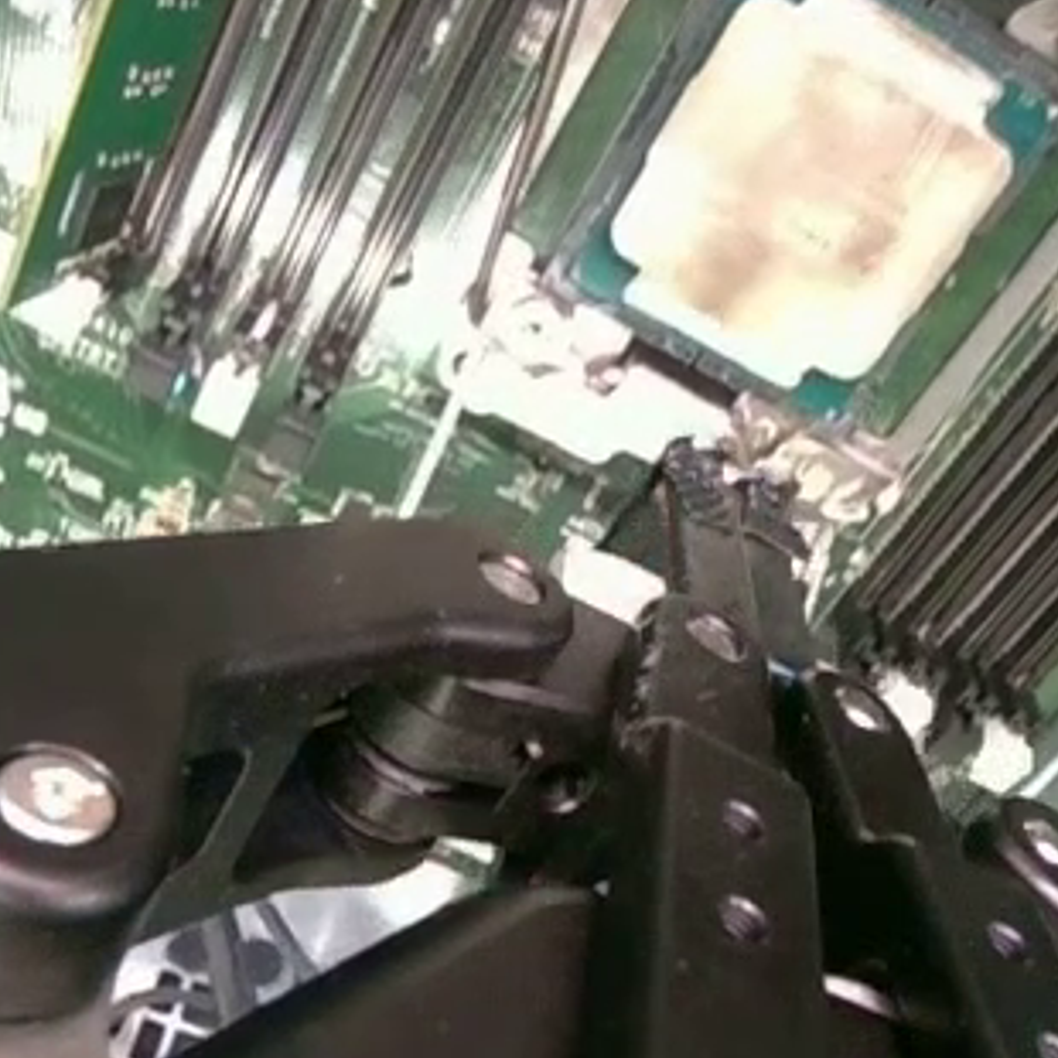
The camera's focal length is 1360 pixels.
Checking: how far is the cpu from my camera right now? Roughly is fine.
18 cm

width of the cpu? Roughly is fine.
4 cm

